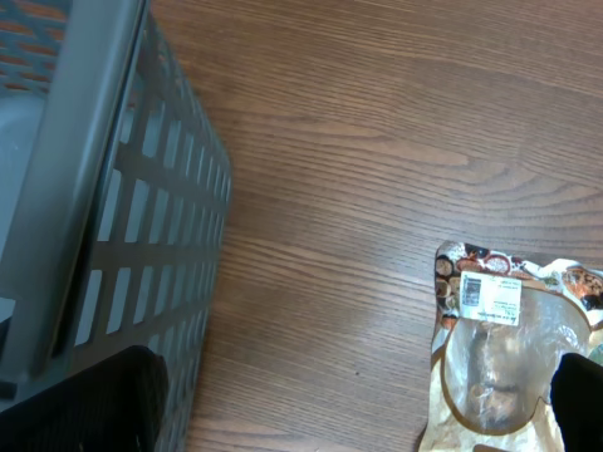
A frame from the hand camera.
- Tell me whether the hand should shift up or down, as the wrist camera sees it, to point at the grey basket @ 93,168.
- Going by the hand-eye camera, the hand must shift toward the grey basket @ 93,168 up.
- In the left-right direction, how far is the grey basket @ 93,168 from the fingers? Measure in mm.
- To line the gripper up with the grey basket @ 93,168, it needs to move 68 millimeters left.
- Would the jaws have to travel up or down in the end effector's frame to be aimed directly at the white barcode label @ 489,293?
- In the gripper's own frame, pointing straight at the white barcode label @ 489,293 requires the gripper to move down.
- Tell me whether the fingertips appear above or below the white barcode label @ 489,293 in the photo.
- In the photo, the fingertips are below the white barcode label @ 489,293.
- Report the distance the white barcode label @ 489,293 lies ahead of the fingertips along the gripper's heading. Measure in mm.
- Along the gripper's pointing direction, the white barcode label @ 489,293 lies ahead of the fingertips by 211 millimeters.
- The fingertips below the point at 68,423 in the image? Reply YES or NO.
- NO.
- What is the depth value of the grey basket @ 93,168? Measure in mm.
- In camera coordinates, the grey basket @ 93,168 has a depth of 106 millimeters.
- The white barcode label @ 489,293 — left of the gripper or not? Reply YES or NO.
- NO
